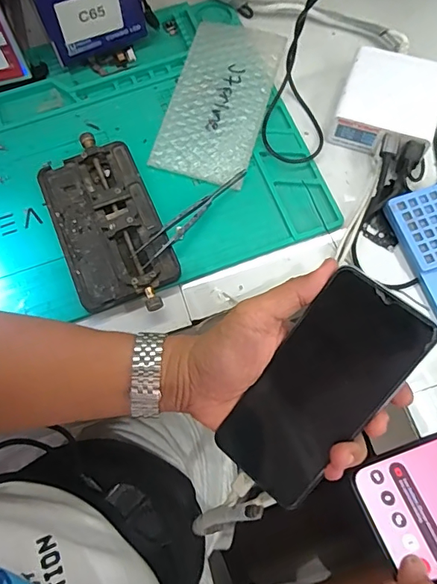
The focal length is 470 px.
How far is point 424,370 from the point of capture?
1.259 ft

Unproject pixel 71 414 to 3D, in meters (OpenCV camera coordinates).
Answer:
(-0.110, 0.092, 0.344)

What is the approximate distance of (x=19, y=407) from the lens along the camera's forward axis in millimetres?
332

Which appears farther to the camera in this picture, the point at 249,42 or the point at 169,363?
the point at 249,42

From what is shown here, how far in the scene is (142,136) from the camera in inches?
17.84

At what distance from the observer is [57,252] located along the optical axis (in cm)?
41.4

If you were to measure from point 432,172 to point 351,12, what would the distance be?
202mm

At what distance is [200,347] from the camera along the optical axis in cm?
32.8

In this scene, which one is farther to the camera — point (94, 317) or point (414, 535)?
point (94, 317)

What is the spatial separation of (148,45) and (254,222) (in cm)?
23.8

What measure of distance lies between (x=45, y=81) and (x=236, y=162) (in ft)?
0.70

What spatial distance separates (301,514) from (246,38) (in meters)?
0.56

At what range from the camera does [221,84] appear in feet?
1.49

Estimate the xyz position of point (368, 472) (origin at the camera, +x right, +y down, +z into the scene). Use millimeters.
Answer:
(100, 120, 314)

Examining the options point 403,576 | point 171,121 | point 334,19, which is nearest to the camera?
point 403,576

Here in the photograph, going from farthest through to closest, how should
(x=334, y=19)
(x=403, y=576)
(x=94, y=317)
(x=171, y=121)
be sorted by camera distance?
(x=334, y=19) → (x=171, y=121) → (x=94, y=317) → (x=403, y=576)

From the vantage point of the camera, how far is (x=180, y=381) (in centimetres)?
33.4

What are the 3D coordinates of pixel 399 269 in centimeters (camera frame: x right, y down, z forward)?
(15.8, -1.9, 41.3)

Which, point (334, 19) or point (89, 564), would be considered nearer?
point (89, 564)

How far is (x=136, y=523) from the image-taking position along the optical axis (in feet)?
1.41

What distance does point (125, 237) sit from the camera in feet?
1.33

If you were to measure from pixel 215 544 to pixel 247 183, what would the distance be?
0.44m

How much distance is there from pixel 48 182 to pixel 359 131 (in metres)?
0.29
